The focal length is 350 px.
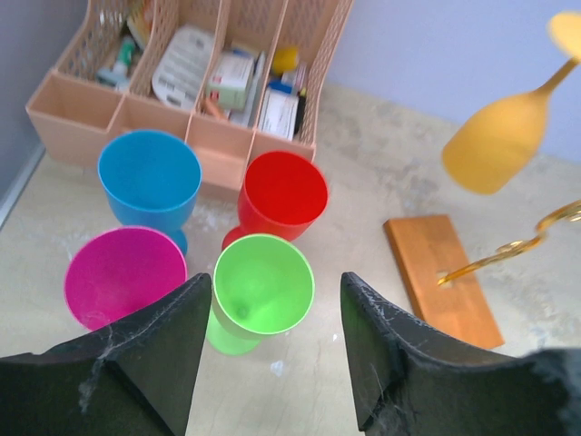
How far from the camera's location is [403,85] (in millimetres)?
677

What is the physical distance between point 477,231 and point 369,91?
33.1cm

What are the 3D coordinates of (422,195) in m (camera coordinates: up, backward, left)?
(0.044, -0.613, -0.222)

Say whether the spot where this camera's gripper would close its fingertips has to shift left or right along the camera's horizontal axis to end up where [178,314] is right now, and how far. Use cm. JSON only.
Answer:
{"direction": "left", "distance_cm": 2.6}

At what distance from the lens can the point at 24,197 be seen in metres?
0.41

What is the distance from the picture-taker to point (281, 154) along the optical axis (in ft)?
1.13

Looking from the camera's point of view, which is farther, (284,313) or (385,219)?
(385,219)

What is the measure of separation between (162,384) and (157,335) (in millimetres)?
14

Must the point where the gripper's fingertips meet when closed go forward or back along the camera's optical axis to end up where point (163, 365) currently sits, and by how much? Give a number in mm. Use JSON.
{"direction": "back", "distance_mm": 58}

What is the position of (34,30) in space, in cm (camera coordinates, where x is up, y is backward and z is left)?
(24.1, -44.2, 32.9)

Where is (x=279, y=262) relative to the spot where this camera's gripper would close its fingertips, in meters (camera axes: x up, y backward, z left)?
(-0.012, -0.164, 0.006)

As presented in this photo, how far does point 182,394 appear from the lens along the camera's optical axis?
0.348 ft

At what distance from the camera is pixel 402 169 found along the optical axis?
62.8 centimetres

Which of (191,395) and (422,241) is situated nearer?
(191,395)

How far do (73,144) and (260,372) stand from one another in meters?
0.35

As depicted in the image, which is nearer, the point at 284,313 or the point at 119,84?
the point at 284,313

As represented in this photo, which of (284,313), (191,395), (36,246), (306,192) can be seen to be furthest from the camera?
(36,246)

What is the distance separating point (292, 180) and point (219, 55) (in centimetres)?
31.1

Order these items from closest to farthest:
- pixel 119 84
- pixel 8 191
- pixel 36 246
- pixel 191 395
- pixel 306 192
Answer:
1. pixel 191 395
2. pixel 306 192
3. pixel 36 246
4. pixel 8 191
5. pixel 119 84

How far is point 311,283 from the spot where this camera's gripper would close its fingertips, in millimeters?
150

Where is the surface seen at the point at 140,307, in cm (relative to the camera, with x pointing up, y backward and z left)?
(-8.5, -34.8, 15.3)

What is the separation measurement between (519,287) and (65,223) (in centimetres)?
68.1

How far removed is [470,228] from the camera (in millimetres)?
614

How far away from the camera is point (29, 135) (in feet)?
1.49

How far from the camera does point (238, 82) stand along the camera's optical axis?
0.51m

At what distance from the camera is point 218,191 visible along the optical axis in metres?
0.47

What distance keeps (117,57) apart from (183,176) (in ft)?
1.04
